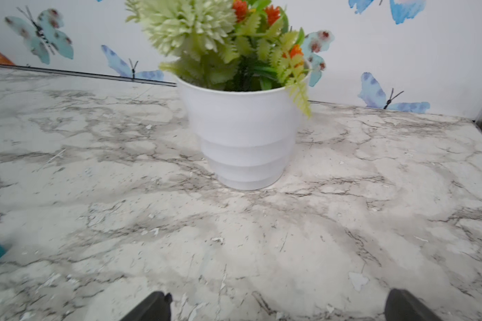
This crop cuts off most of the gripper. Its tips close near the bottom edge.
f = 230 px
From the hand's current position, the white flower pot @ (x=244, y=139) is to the left.
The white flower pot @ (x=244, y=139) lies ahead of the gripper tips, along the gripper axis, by 13 centimetres.
